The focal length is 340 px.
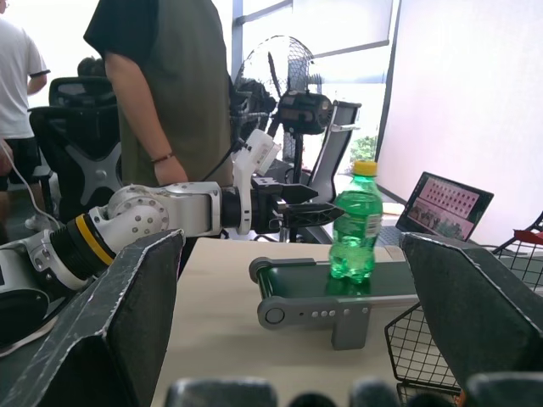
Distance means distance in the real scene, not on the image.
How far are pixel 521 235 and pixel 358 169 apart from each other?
18.0 centimetres

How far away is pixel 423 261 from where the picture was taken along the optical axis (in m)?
0.091

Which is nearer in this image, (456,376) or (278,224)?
(456,376)

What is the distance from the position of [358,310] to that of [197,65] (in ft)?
2.499

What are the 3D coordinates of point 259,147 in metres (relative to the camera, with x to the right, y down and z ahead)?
(-0.012, -0.065, 0.374)

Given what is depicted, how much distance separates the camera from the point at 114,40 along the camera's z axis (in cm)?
79.2

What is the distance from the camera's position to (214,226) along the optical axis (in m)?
0.365

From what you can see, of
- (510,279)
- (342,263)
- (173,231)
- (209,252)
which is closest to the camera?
(510,279)

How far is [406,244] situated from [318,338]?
36.5 centimetres

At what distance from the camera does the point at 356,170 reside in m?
0.410

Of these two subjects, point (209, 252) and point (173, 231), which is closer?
point (173, 231)

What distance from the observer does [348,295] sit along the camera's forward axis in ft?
1.323

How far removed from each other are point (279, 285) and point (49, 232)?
0.254m

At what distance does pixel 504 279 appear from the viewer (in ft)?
0.221

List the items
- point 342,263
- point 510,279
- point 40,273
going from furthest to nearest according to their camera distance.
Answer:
point 342,263 → point 40,273 → point 510,279

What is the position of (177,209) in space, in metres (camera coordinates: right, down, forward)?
(-0.092, 0.003, 0.338)

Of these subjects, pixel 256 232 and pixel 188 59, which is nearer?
pixel 256 232

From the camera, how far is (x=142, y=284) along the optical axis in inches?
2.80

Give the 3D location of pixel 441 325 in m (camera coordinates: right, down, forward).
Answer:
(0.042, 0.029, 0.083)

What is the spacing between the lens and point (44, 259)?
0.996 feet

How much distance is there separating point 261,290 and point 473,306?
0.352m

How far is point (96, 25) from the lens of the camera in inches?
30.73

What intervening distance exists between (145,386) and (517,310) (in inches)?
2.90
